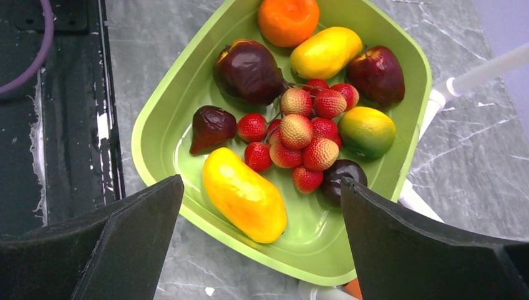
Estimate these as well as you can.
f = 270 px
Input: Turning the photo 90 degrees so its left edge becomes the bottom, would the maroon apple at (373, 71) be above or below the gripper?
Output: above
Input: If the gripper swept sideways toward the maroon apple, which of its sides, right or left, would the gripper reach last, as seen from the camera?
Output: right
